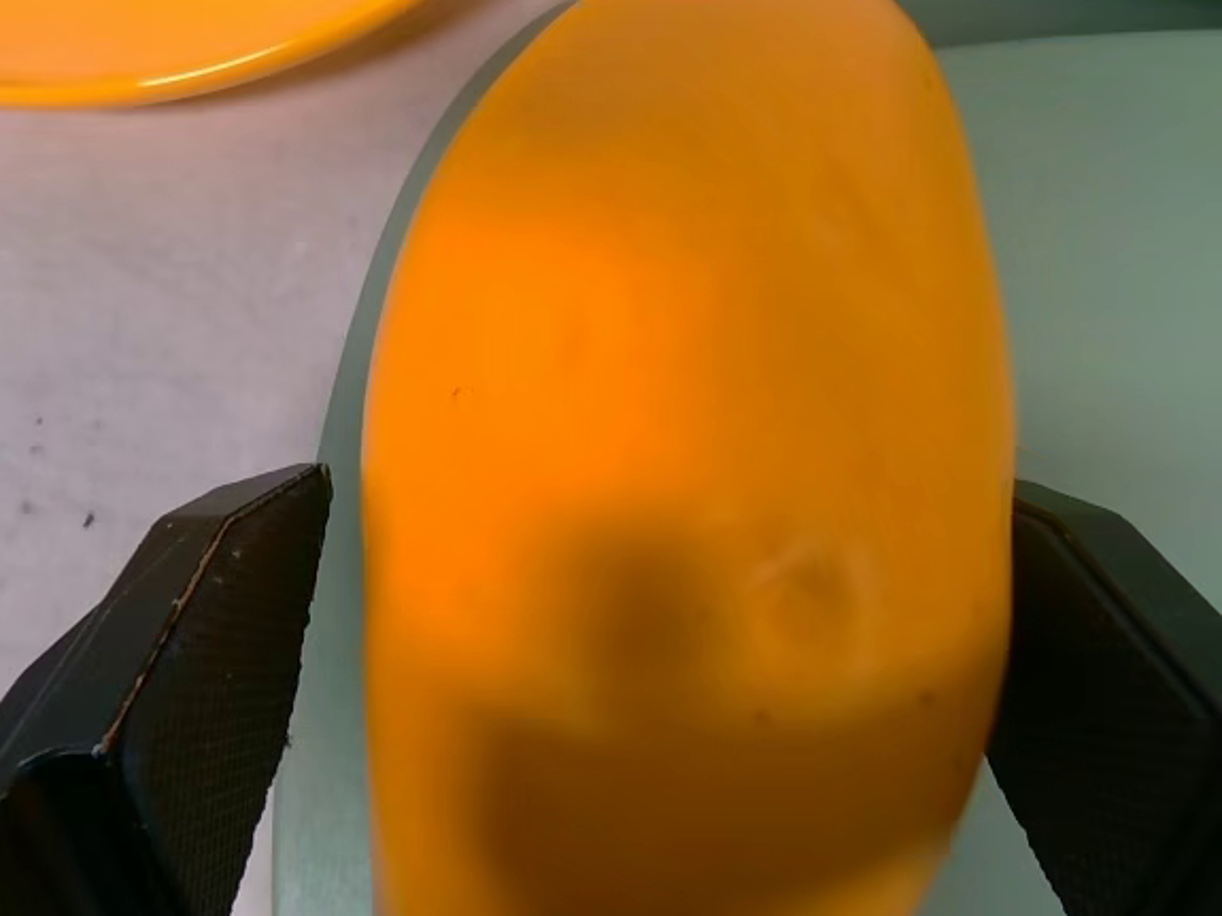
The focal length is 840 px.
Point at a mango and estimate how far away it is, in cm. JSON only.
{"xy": [689, 455], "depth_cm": 6.8}
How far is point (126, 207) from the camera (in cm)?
14.7
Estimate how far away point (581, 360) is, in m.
0.070
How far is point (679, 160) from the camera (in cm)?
7.4
